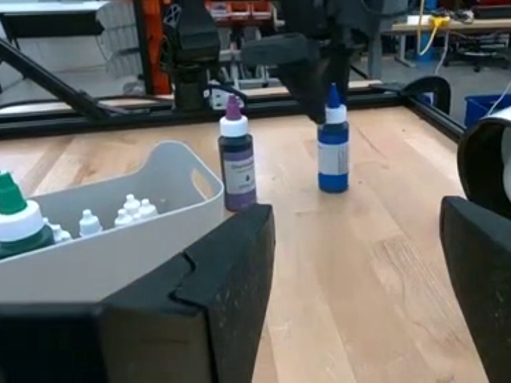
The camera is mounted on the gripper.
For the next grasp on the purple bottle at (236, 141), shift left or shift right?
left
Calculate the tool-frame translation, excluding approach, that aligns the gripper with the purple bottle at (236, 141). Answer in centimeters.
9.1 to the left, then 10.3 down
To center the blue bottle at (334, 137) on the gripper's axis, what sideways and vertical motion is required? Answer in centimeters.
0.7 to the right, then 11.6 down
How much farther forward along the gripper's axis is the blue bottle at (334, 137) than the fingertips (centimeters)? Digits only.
36.0
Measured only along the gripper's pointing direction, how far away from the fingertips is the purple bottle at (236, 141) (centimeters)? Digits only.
31.3
